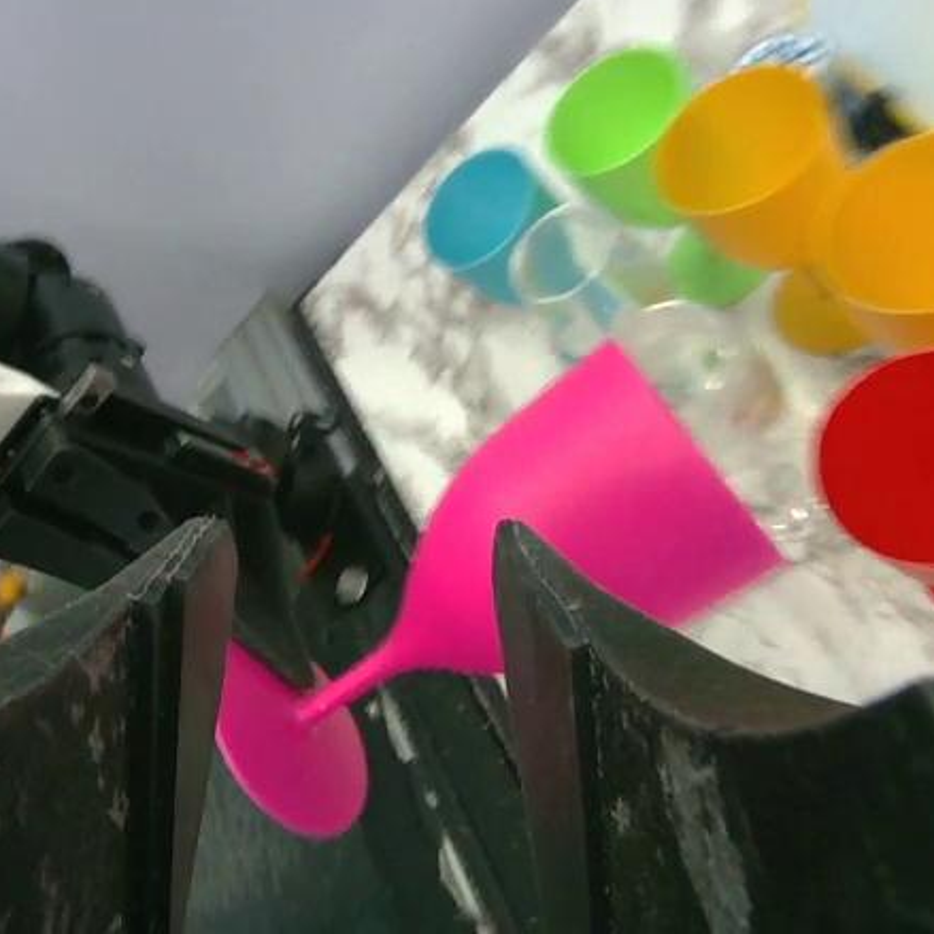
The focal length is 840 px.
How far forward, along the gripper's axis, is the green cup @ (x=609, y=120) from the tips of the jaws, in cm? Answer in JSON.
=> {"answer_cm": 38.8}
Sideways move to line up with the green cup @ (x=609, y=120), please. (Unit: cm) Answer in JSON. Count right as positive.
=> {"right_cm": 14.1}
